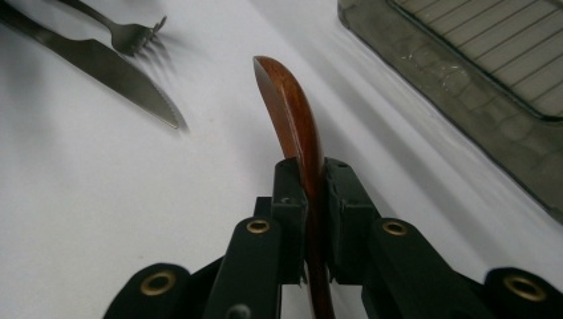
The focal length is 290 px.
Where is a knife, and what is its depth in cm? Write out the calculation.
Pixel: (86, 53)
Opposite edges: (84, 71), (101, 43)
Apparent size = sqrt((101 - 84)^2 + (71 - 43)^2) = 33 px
True size ≈ 2.0 cm
Depth = focal length * true size / apparent size = 290 * 2.0 / 33 = 17.6 cm
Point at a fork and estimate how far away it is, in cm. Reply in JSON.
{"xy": [132, 36], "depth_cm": 17.6}
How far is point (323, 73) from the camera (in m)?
0.15
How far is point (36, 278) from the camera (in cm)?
12.2
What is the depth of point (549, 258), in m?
0.10
